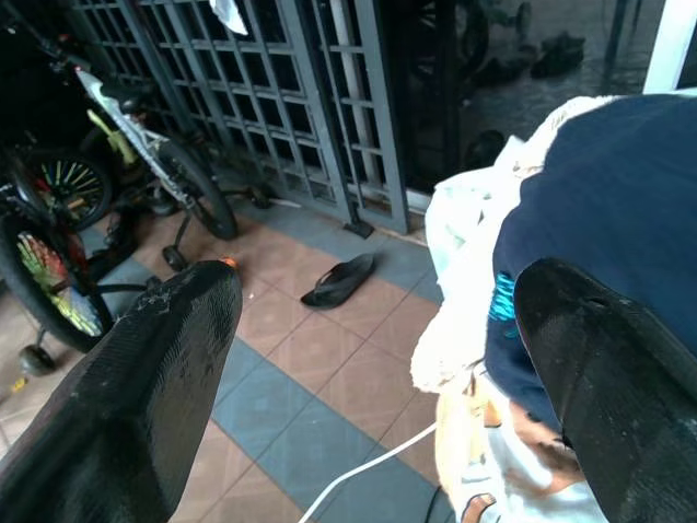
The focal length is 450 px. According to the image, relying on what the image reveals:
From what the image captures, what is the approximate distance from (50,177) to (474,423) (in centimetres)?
159.5

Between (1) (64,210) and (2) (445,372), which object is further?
(1) (64,210)

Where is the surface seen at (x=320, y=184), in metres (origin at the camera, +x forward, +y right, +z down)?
(1.317, -0.083, -0.228)

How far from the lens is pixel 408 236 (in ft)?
4.011

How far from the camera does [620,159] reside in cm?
22.9

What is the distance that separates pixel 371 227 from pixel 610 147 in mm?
1046

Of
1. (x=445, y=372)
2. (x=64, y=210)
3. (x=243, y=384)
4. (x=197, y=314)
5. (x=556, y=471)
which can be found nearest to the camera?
(x=197, y=314)

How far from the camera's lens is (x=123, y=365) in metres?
0.061

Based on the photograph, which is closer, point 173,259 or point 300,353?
point 300,353

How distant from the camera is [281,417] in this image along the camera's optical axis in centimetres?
98.3

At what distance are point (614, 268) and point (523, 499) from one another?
12.2 cm

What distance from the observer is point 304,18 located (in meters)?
0.980

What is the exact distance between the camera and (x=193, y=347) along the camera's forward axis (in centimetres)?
7.4

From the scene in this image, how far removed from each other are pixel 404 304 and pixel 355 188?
360mm

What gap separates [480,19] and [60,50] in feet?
3.740

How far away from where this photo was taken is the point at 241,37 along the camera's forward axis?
1150mm

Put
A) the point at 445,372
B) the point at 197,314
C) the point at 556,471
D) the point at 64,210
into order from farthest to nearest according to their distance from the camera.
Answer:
the point at 64,210
the point at 445,372
the point at 556,471
the point at 197,314

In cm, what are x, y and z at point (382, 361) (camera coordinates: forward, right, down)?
(100.9, 7.8, 22.7)

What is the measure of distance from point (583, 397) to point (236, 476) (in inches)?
38.46

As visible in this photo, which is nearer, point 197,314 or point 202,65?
point 197,314

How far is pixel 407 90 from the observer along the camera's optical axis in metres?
1.087

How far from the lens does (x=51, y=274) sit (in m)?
1.111

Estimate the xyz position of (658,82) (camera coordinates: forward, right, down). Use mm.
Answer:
(766, 541, -313)
